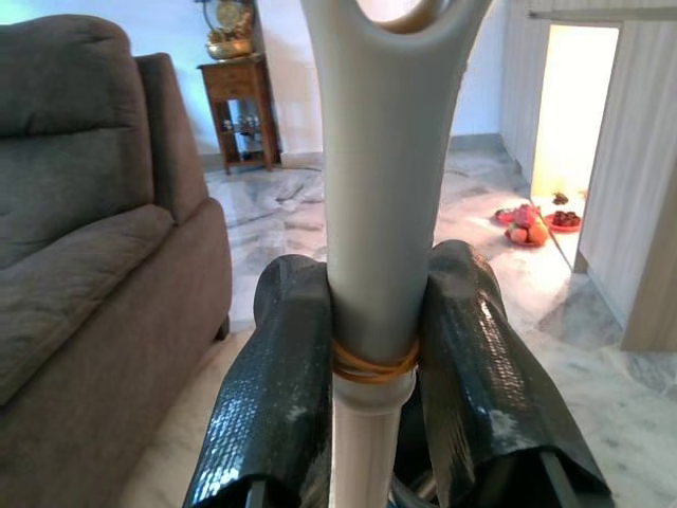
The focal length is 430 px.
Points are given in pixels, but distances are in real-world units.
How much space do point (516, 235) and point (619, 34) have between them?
0.707m

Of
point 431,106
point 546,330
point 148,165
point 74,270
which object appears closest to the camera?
point 431,106

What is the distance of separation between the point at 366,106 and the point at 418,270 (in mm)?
32

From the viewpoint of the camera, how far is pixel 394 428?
11.3 cm

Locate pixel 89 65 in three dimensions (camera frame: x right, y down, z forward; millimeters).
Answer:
(-487, -364, 827)

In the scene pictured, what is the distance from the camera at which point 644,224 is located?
100.2cm

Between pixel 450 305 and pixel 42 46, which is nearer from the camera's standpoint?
pixel 450 305

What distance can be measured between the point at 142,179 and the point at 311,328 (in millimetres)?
954

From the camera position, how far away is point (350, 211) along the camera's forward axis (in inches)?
2.84

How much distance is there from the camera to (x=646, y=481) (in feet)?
2.722

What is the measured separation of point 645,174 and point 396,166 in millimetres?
1178

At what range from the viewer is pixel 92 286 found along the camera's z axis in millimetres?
761

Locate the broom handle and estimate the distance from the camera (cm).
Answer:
[383, 191], 6.9 cm

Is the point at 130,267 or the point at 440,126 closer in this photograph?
the point at 440,126

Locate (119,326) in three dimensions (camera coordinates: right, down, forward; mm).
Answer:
(-411, 136, 792)

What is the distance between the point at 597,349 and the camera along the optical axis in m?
1.128

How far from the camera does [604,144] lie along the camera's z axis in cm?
122.6

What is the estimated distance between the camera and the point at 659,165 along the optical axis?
941mm
